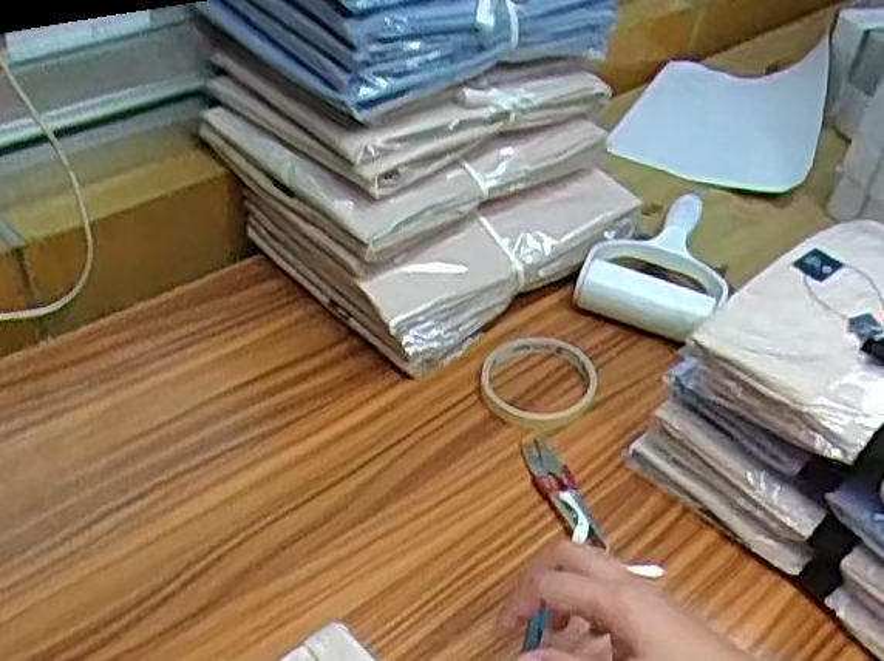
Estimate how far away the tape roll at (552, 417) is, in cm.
68.5
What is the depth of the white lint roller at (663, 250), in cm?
77.9
